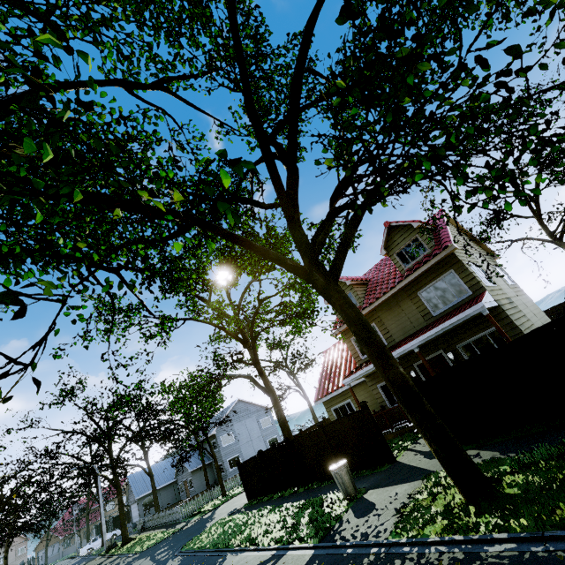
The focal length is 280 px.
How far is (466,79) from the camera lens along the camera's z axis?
3.55m

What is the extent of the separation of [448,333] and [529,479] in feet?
29.6

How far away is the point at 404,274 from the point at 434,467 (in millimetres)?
9038

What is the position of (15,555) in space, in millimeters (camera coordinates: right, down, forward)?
(-62981, 64439, 66625)

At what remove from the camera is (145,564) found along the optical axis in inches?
577

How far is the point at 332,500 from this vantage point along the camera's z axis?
972 centimetres

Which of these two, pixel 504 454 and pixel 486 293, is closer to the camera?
pixel 504 454

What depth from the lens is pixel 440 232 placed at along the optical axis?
1441 cm

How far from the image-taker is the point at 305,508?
400 inches

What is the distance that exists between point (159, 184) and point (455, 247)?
41.2ft

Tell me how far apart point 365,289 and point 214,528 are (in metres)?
15.4

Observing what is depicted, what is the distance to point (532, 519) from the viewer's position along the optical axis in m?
4.33

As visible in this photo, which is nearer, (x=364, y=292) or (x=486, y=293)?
(x=486, y=293)

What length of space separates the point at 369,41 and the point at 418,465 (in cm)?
1241

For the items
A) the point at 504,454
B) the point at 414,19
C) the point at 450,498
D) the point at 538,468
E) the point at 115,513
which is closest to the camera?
the point at 414,19

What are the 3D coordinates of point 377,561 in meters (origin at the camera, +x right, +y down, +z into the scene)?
(1.78, 5.25, 5.31)

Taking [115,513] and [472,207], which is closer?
[472,207]

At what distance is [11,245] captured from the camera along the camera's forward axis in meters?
4.63

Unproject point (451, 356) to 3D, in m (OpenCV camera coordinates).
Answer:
(7.83, 3.41, 13.08)

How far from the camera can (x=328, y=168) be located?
514 centimetres

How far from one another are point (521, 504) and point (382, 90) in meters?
6.96

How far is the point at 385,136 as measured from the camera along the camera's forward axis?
16.0 ft

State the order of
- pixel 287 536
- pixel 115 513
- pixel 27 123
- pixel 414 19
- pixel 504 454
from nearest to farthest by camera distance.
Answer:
1. pixel 414 19
2. pixel 27 123
3. pixel 504 454
4. pixel 287 536
5. pixel 115 513
